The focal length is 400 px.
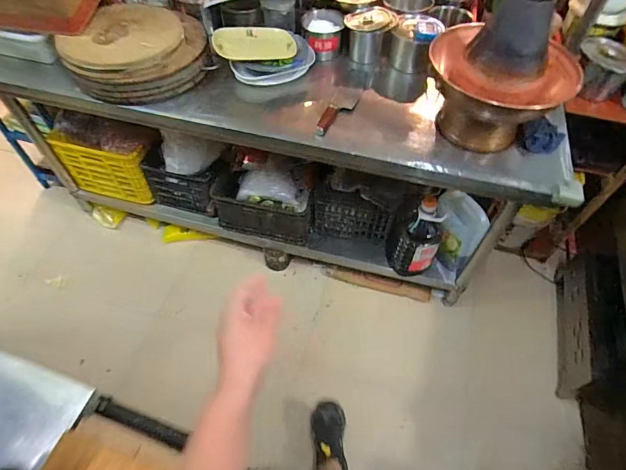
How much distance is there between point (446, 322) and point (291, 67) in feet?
3.44

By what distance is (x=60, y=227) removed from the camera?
1.85 metres

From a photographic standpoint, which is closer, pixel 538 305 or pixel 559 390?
pixel 559 390

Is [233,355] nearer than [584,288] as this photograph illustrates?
Yes

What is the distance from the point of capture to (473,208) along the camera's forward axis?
1.23 m

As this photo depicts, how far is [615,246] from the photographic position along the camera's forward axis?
1.25 meters

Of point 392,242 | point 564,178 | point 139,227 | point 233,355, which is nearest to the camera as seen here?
point 233,355

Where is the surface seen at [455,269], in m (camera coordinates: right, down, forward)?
(0.496, 0.121, 1.382)

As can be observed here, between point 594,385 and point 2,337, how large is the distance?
210.1cm

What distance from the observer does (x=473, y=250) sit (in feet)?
4.21

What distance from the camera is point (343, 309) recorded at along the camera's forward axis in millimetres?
1540

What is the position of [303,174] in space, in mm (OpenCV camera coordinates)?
(-36, -233, 1533)

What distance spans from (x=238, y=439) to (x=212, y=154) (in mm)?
1168

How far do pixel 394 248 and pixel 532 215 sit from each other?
0.60 meters

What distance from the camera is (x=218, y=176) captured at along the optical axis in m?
1.46

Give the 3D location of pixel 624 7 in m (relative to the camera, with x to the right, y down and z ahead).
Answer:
(0.864, -0.631, 1.114)

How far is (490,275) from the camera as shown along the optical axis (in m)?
1.56

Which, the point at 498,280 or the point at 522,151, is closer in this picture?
the point at 522,151

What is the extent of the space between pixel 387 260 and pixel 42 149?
1.32m

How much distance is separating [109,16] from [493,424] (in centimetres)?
172.2

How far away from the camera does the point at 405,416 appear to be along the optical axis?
4.445ft

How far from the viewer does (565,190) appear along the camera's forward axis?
895 mm

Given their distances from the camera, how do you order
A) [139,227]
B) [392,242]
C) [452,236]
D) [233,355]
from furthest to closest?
1. [139,227]
2. [392,242]
3. [452,236]
4. [233,355]
